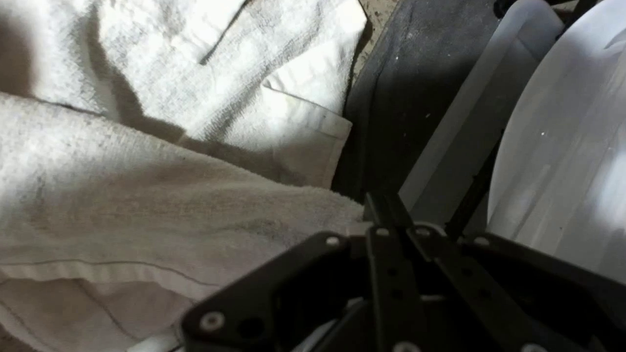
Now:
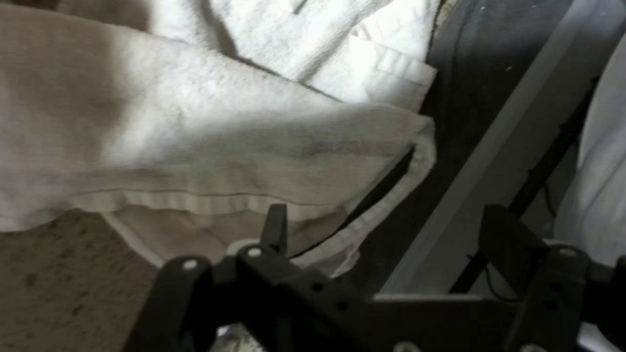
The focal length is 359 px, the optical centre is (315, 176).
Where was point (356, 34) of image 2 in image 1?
[268, 84]
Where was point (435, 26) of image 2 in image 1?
[352, 75]
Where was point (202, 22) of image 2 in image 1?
[89, 78]
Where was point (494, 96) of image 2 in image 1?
[415, 142]
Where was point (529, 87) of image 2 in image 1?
[442, 138]
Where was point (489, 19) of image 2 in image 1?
[404, 68]
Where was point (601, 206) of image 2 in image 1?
hidden
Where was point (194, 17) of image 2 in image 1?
[79, 74]
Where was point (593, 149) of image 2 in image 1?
[499, 208]
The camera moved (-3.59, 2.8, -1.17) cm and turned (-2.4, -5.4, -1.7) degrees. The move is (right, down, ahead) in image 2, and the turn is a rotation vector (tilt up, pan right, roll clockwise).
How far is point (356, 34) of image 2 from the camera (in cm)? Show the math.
Same point in image 1: (268, 84)
Lens distortion: small
With the camera's turn undone = (268, 84) rotated by (2.4, 5.4, 1.7) degrees = (305, 68)
Parallax in x = 305 − 356 = -51 px
Pixels from centre = 305 − 315 = -10 px
Depth = (focal length × move right − pixels from centre × move ahead) / parallax = (359 × (-3.59) − (-10) × (-1.17)) / (-51) = (-1288.81 − 11.7) / (-51) = -1300.51 / (-51) = 25.5 cm
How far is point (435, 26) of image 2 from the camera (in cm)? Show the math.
Same point in image 1: (352, 75)
Lens distortion: small
With the camera's turn undone = (352, 75) rotated by (2.4, 5.4, 1.7) degrees = (391, 59)
Parallax in x = 391 − 435 = -44 px
Pixels from centre = 391 − 315 = 76 px
Depth = (focal length × move right − pixels from centre × move ahead) / parallax = (359 × (-3.59) − 76 × (-1.17)) / (-44) = (-1288.81 − (-88.92)) / (-44) = -1199.89 / (-44) = 27.3 cm
